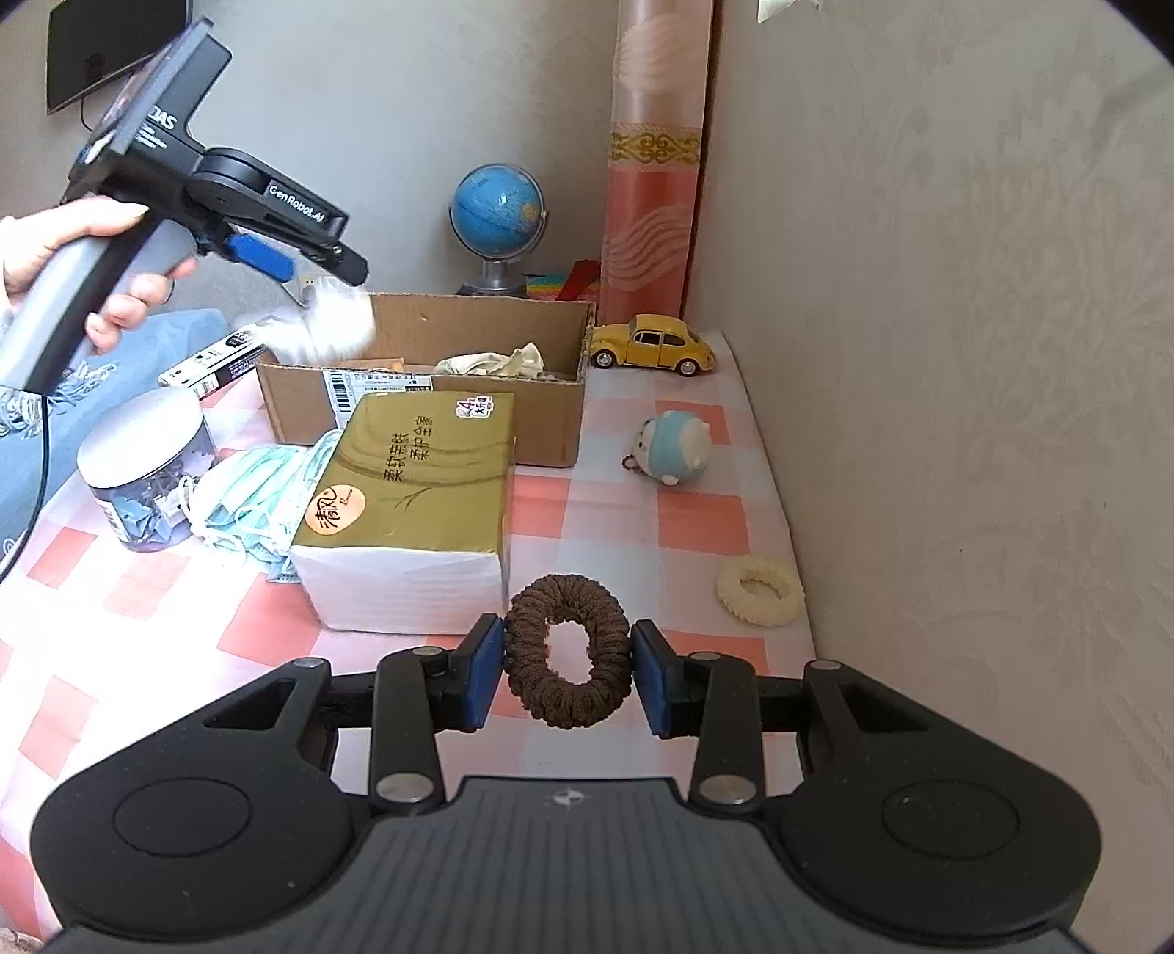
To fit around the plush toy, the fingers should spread 0.046 m.
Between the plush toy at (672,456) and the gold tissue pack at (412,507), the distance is 0.164 m.
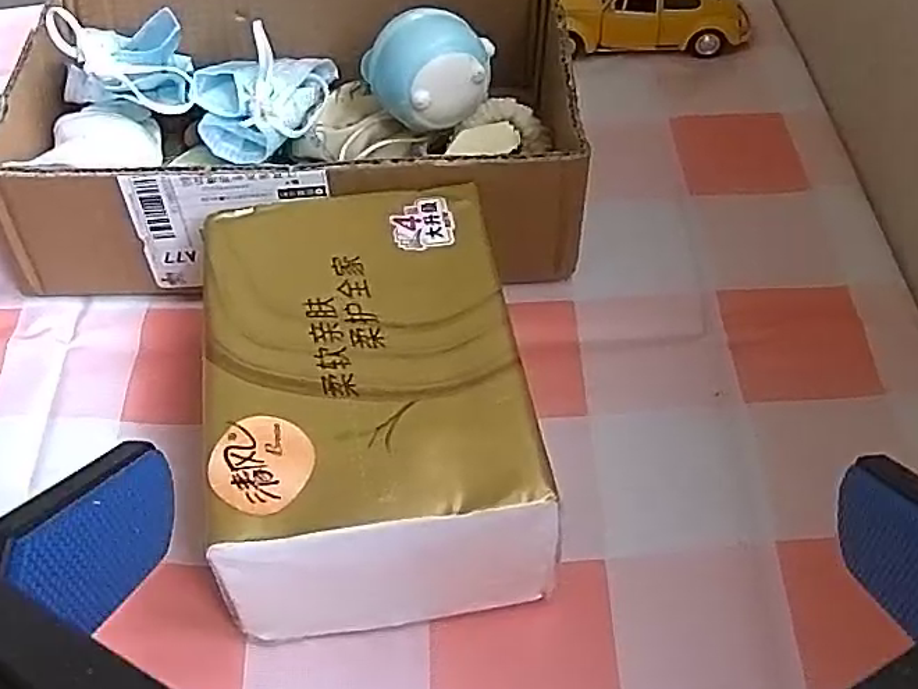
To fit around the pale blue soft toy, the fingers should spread 0.048 m.
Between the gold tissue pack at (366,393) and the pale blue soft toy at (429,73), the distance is 0.143 m.
